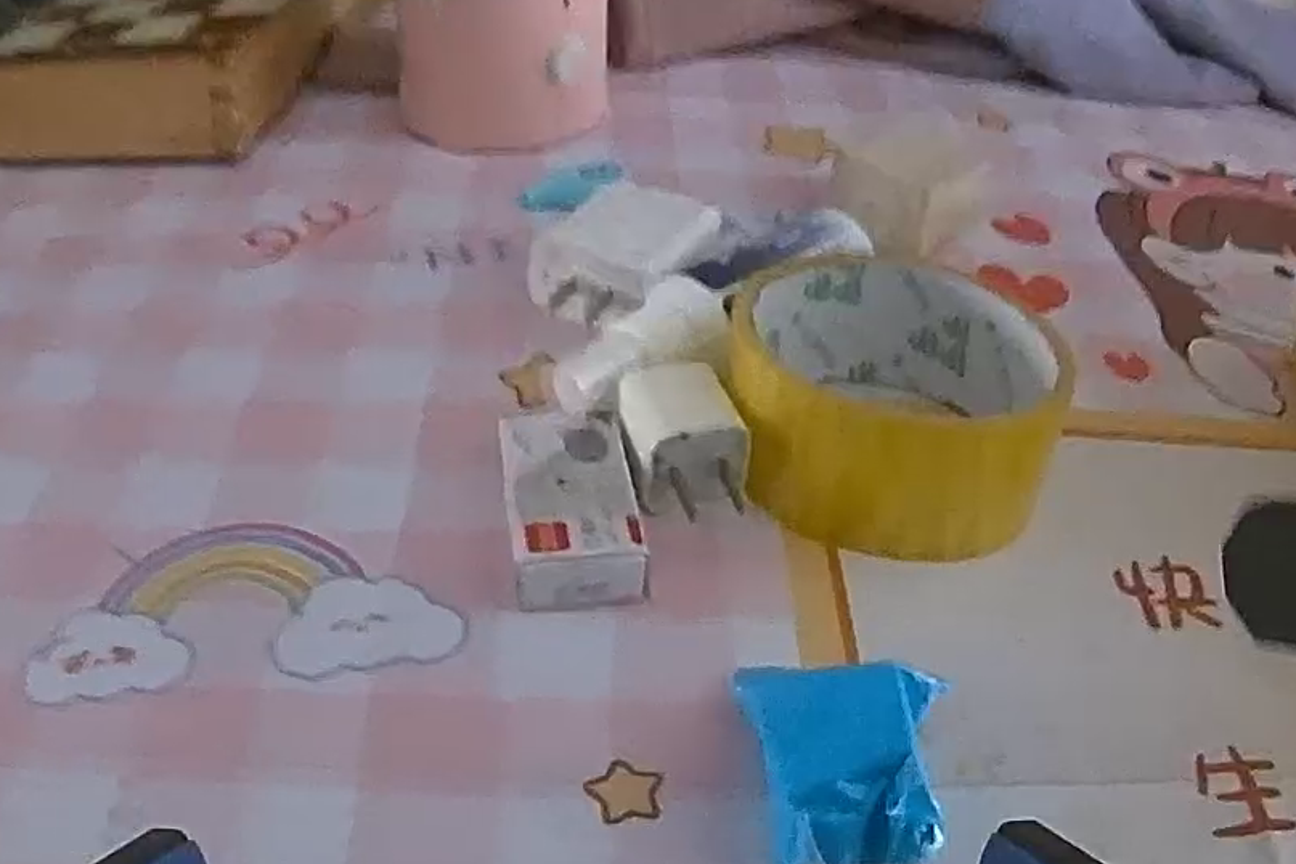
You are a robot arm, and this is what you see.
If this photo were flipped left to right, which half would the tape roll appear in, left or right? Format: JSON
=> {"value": "left"}
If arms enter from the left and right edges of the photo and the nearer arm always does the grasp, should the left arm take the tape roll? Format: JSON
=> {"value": "no"}
